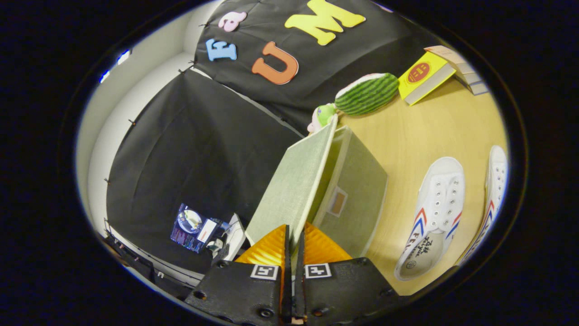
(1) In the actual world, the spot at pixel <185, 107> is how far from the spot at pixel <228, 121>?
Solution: 512 mm
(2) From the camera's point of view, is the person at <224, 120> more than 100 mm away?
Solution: person not found
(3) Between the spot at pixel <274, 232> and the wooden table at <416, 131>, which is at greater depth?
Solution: the wooden table at <416, 131>
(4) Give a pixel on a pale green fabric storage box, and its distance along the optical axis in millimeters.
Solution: <357, 199>, 208 mm
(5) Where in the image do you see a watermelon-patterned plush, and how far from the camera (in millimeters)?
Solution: <367, 93>, 393 mm
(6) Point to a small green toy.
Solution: <322, 117>
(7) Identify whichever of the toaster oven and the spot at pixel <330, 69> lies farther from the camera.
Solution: no toaster oven in view
